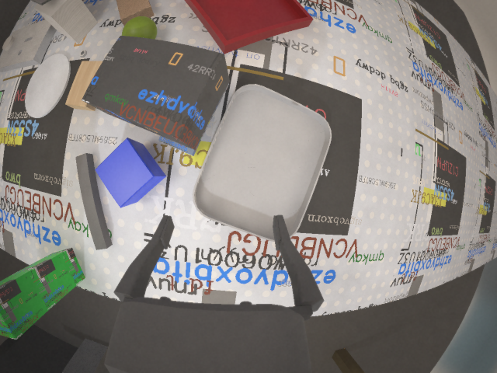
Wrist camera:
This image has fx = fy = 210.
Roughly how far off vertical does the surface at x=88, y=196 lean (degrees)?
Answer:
89 deg
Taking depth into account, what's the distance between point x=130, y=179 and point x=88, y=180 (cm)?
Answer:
7cm
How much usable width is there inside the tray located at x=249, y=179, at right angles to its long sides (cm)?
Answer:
11cm
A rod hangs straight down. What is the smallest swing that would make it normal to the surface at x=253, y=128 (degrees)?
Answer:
0 deg
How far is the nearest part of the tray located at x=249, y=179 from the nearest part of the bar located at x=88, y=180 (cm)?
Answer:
11cm
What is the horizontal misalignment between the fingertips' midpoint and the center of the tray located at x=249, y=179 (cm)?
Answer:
7cm
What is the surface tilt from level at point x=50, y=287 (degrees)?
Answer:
90 deg
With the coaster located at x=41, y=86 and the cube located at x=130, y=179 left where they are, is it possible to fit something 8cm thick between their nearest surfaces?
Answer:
Yep
